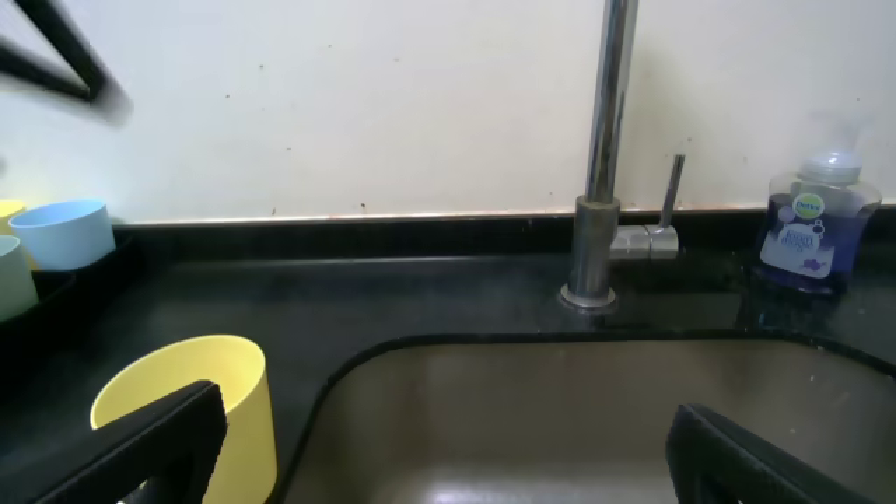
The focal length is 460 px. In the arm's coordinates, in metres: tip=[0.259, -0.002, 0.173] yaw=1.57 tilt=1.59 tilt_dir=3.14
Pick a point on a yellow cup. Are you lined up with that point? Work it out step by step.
Yellow cup: pixel (219, 357)
Spot straight below the gripper: below the image
Error right in the image ≈ -0.137 m
Error up in the image ≈ 0.132 m
Image right, in the arm's axes = (cos(yaw), sin(yaw)) = (cos(1.57), sin(1.57)) = (0.001, 1.000)
Image up, in the arm's axes = (-sin(yaw), cos(yaw)) = (-1.000, 0.001)
Move = error right × image right + error up × image up = -0.137 × (0.001, 1.000) + 0.132 × (-1.000, 0.001) = (-0.132, -0.137) m
Target = tip + move = (0.259, -0.002) + (-0.132, -0.137) = (0.127, -0.139) m
Distance to move = √((-0.132)² + (-0.137)²) = 0.190 m
Lined up (within 0.02 m)? 0.190 ≥ 0.02, so no
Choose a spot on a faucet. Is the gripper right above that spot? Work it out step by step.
Faucet: pixel (605, 242)
Spot straight below the gripper: below the image
Error right in the image ≈ 0.124 m
Error up in the image ≈ 0.280 m
Image right, in the arm's axes = (cos(yaw), sin(yaw)) = (cos(1.57), sin(1.57)) = (0.001, 1.000)
Image up, in the arm's axes = (-sin(yaw), cos(yaw)) = (-1.000, 0.001)
Move = error right × image right + error up × image up = 0.124 × (0.001, 1.000) + 0.280 × (-1.000, 0.001) = (-0.280, 0.124) m
Target = tip + move = (0.259, -0.002) + (-0.280, 0.124) = (-0.021, 0.122) m
Distance to move = √((-0.280)² + 0.124²) = 0.306 m
Lined up (within 0.02 m)? 0.306 ≥ 0.02, so no
